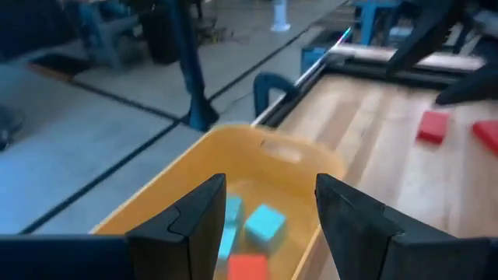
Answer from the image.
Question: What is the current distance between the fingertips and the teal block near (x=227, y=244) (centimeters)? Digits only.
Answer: 13

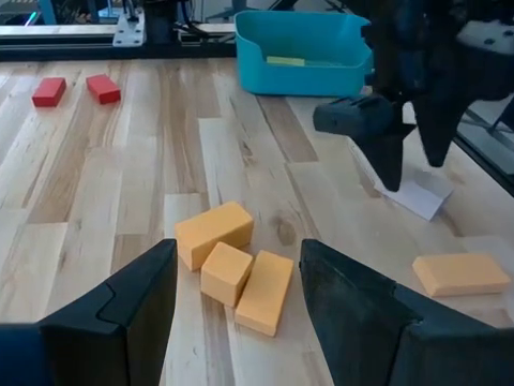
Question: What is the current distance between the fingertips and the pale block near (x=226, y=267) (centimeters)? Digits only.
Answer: 14

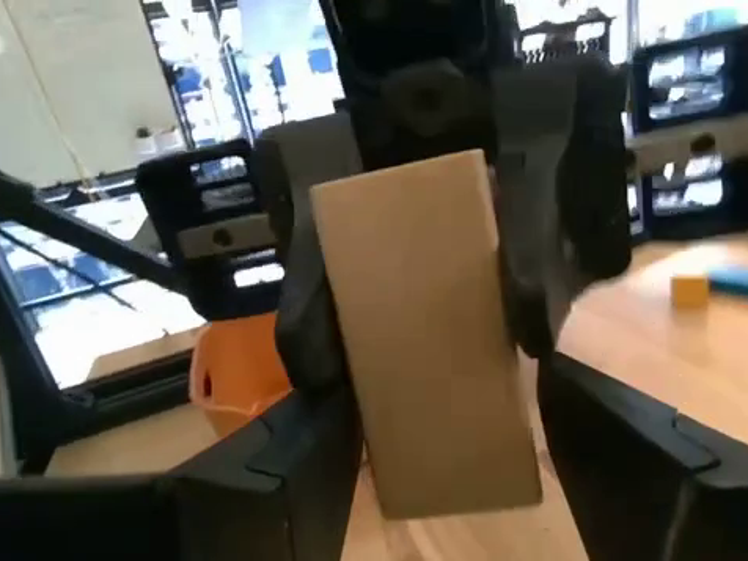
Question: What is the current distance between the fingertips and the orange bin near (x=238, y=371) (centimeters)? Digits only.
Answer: 33

